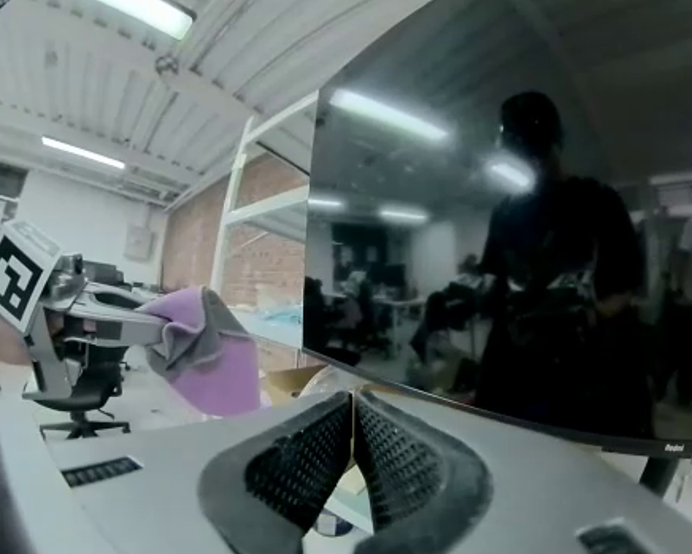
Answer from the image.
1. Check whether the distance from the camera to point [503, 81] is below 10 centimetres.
nope
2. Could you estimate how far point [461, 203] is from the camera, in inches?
Around 11 inches.
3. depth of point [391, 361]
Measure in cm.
Its depth is about 35 centimetres.
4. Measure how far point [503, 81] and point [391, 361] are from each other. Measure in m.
Estimated: 0.42 metres.
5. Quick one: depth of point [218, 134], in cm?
213 centimetres.
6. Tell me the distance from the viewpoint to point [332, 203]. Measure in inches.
Depth: 19 inches.
